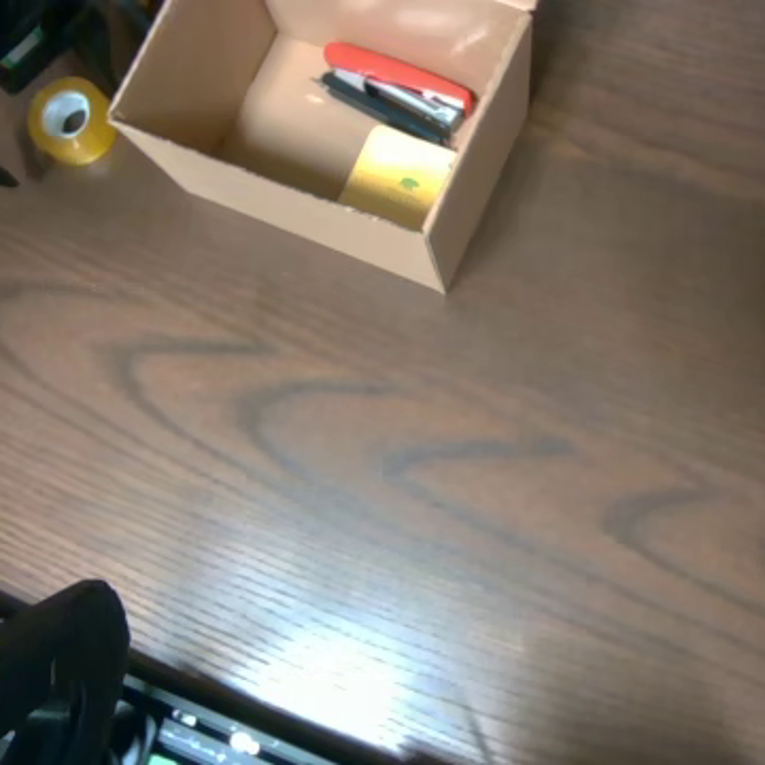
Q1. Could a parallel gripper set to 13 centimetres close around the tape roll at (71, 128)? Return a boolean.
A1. true

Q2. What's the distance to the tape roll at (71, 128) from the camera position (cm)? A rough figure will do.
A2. Roughly 47 centimetres.

